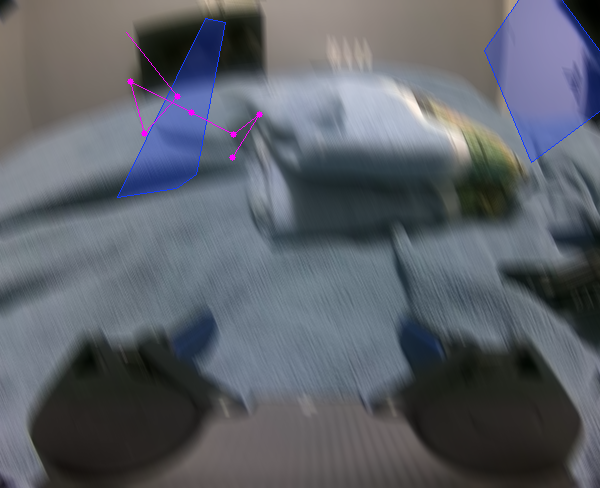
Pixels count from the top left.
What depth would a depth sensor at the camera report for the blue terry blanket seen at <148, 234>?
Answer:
Close to 18.6 centimetres.
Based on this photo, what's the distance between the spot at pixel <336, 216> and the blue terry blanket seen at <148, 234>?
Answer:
roughly 13.6 centimetres
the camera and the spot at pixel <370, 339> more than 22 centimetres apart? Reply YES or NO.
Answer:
NO
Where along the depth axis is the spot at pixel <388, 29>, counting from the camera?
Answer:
The camera is 161.5 centimetres from the spot at pixel <388, 29>.
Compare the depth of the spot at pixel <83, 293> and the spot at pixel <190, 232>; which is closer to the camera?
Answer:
The spot at pixel <83, 293>, by the look of it.
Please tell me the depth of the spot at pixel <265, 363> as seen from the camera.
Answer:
It's 12.4 centimetres away.
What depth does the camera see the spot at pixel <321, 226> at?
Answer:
19.4 centimetres from the camera.
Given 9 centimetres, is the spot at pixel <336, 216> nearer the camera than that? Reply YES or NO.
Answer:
NO
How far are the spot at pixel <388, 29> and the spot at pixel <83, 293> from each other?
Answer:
I get 235.2 centimetres.
